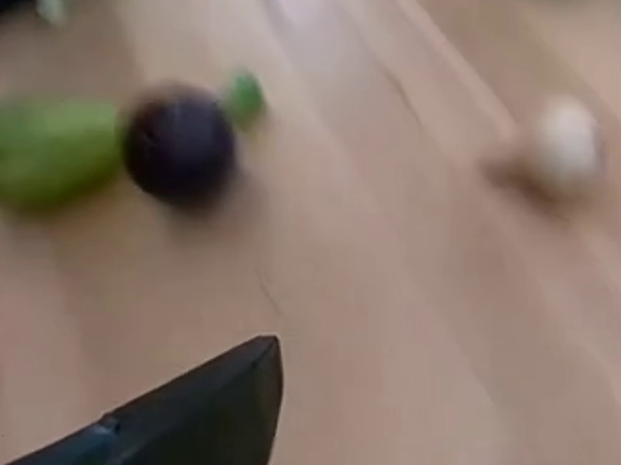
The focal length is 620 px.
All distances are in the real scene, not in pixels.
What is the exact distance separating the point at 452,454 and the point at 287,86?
0.27m

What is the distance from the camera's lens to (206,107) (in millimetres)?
379

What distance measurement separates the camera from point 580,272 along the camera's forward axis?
30.1 centimetres

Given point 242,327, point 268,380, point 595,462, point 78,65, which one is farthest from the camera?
point 78,65

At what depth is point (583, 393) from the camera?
0.27m

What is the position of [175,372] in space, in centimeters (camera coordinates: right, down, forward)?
(-7.3, 7.9, 36.1)

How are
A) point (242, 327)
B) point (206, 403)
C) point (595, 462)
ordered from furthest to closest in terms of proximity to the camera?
point (242, 327)
point (595, 462)
point (206, 403)

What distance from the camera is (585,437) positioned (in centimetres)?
26.4

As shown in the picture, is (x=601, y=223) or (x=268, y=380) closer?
(x=268, y=380)

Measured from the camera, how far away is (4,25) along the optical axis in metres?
0.58

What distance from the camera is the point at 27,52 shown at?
0.56m

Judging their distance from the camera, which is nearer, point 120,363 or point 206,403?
point 206,403

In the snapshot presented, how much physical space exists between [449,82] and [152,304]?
0.749 ft

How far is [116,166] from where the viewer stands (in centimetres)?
43.9

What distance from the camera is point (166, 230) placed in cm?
41.2

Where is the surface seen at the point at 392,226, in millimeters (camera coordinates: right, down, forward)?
(48, -3, 355)

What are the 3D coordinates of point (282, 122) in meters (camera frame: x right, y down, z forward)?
(-0.017, -0.073, 0.424)

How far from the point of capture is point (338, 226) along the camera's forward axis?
369mm

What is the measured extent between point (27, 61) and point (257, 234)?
11.25 inches

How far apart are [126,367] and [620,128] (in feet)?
1.04

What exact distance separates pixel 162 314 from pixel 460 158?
0.652 ft

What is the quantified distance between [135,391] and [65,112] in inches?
7.31

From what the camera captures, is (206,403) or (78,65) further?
(78,65)
